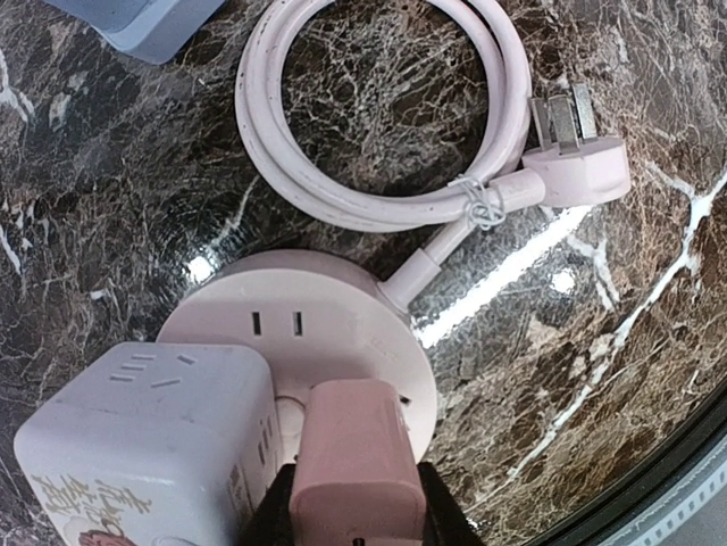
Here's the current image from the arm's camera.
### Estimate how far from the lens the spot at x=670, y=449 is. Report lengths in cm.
16.7 cm

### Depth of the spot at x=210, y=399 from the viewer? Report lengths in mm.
82 mm

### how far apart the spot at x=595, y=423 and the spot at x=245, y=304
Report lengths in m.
0.172 m

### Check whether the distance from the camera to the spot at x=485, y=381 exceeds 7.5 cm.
Yes

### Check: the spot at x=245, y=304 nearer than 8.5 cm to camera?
No

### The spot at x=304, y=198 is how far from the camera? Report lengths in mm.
127 mm

